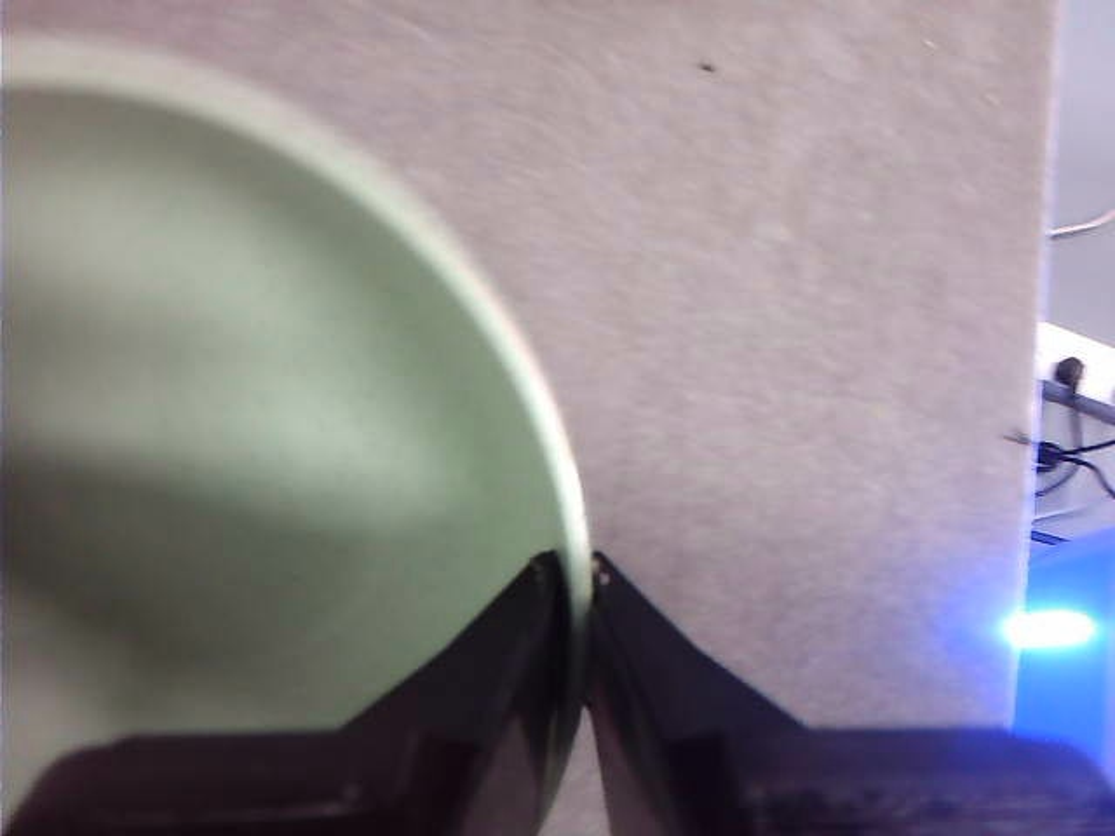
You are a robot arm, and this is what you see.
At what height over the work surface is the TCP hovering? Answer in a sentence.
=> To bring its tips level with the work surface, the hand must descend 10.4 cm.
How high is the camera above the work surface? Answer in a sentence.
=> The lens's height over the work surface is 23.9 cm.
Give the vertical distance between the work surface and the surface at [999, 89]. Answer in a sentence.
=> The surface at [999, 89] is 0.0 cm above the work surface.
